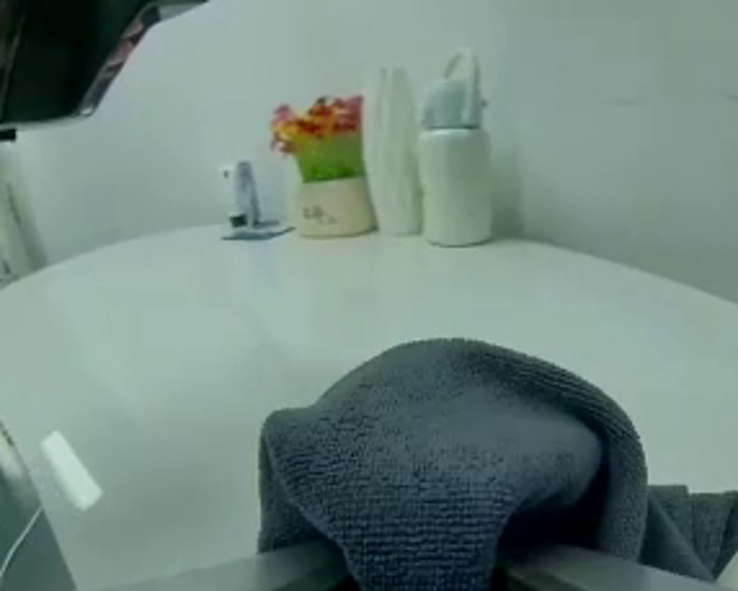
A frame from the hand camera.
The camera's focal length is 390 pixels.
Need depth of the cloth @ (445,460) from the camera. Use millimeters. 76 mm
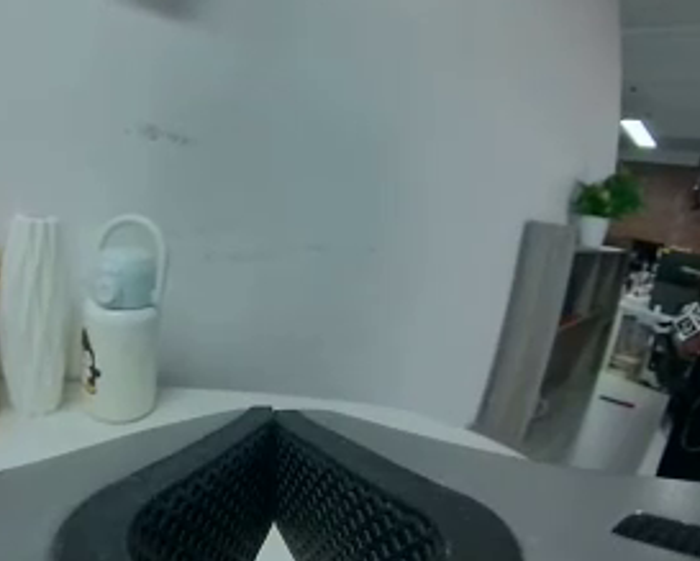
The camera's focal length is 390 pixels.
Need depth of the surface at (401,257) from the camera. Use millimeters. 737 mm
